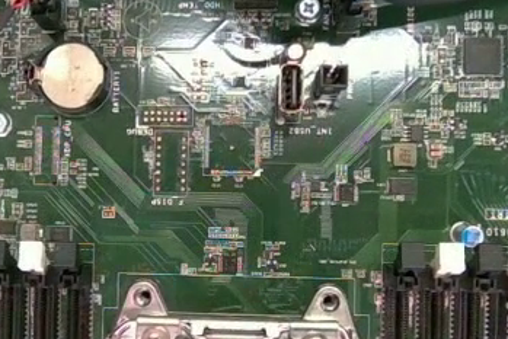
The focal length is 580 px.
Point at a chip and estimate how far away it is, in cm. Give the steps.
Pixel: (482, 51)
Edges: (463, 56), (501, 56)
Size in pixels = 501 - 463 = 38 px
Physical size ~ 1.1 cm
Distance = focal length * physical size / size in pixels = 580 * 1.1 / 38 = 16.8 cm
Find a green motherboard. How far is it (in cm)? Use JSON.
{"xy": [240, 149], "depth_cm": 17.4}
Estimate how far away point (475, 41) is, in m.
0.170
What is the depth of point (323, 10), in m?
0.173
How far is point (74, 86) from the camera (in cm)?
17.2
